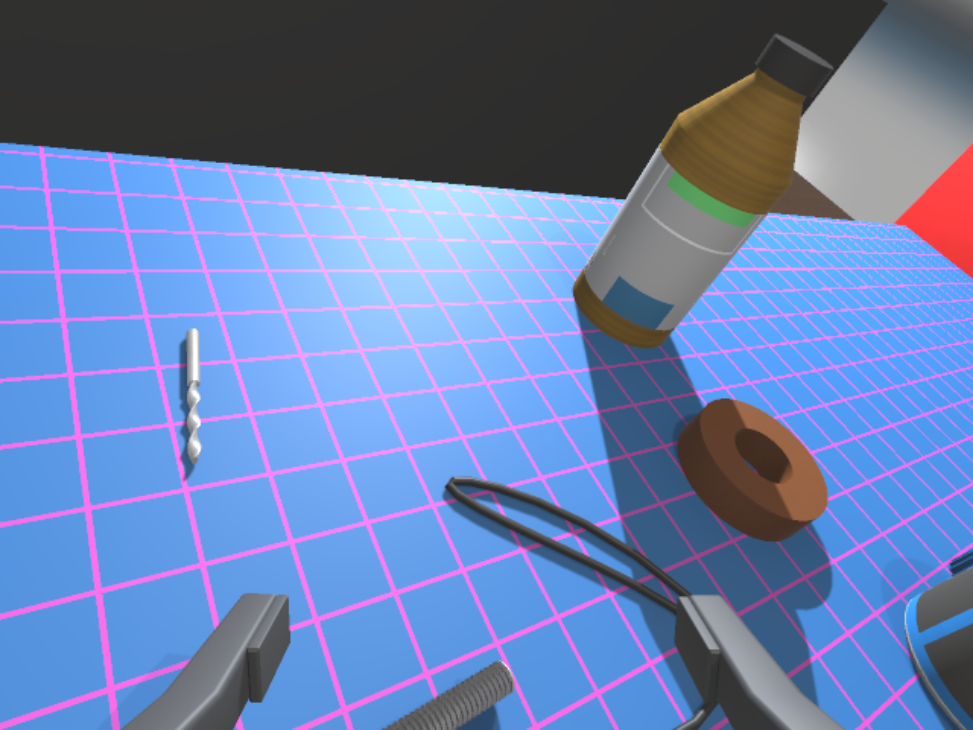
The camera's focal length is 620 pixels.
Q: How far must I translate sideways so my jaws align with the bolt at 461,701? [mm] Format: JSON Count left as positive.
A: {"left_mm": 6}
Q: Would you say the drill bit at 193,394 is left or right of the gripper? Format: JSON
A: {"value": "left"}
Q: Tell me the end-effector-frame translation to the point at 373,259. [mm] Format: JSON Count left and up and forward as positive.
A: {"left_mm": 54, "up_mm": 70, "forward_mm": 204}
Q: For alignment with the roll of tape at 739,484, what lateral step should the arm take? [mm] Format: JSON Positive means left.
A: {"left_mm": -115}
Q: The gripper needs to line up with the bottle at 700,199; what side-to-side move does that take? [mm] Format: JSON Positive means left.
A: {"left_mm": -105}
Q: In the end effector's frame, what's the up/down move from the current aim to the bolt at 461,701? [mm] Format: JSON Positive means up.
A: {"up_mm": -49}
